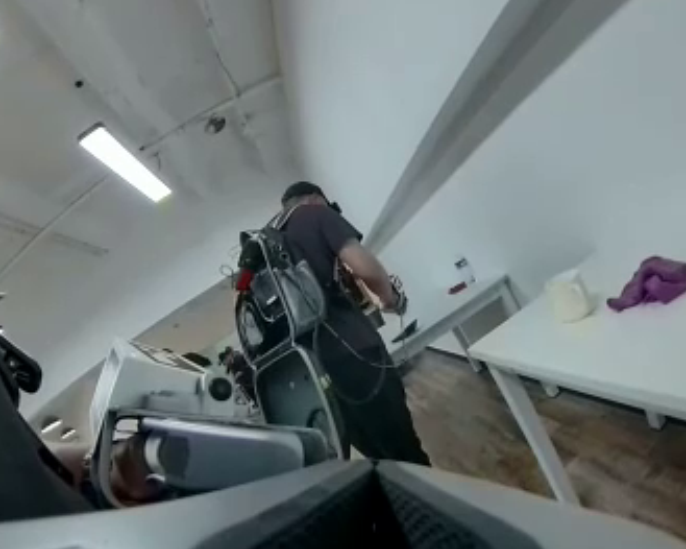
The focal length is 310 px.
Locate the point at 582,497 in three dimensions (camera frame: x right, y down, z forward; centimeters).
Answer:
(82.6, 76.9, 74.9)

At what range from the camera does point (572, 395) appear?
1287 mm

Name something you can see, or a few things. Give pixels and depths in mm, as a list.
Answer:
- cup (568, 295): 551 mm

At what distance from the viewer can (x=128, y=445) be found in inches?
6.06

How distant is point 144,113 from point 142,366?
2.97 metres

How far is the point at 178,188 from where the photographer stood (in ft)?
11.46

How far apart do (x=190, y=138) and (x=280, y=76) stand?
1.04 m

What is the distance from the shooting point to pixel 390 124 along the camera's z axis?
1.44 meters

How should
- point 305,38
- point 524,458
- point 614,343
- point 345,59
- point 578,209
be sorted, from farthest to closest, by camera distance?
point 305,38, point 345,59, point 524,458, point 578,209, point 614,343

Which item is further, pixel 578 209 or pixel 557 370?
pixel 578 209

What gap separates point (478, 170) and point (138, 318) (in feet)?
14.22

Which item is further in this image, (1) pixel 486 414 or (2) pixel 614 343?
(1) pixel 486 414

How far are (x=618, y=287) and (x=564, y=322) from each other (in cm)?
15.8

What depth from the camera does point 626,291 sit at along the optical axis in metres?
0.49

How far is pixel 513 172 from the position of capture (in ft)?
3.52

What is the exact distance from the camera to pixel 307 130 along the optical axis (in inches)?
110.32

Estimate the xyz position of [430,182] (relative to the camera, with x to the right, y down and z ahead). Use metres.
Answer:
(0.476, -0.515, 1.681)

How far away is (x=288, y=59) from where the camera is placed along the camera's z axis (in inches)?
87.78
